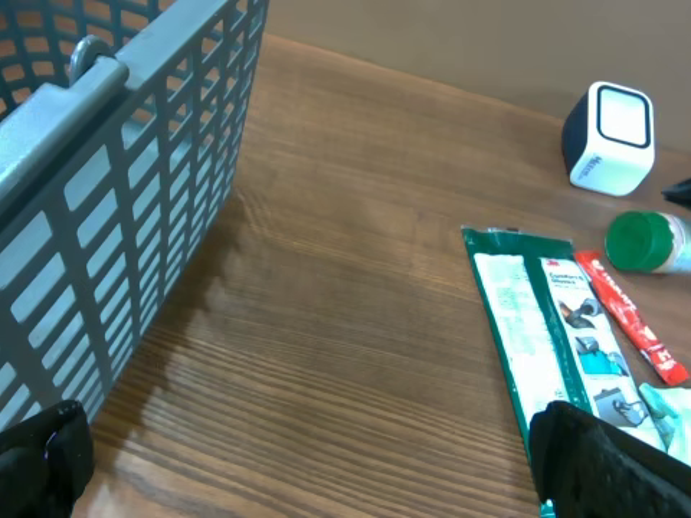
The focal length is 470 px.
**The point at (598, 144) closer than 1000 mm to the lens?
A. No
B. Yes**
B

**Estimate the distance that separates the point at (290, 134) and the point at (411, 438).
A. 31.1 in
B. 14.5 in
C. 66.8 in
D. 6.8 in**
B

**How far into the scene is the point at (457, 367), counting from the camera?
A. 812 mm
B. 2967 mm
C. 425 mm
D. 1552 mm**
C

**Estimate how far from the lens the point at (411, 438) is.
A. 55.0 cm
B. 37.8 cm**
B

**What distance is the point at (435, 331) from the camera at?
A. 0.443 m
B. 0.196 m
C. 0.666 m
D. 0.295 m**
A

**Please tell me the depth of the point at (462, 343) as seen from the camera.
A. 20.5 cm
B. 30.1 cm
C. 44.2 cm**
C

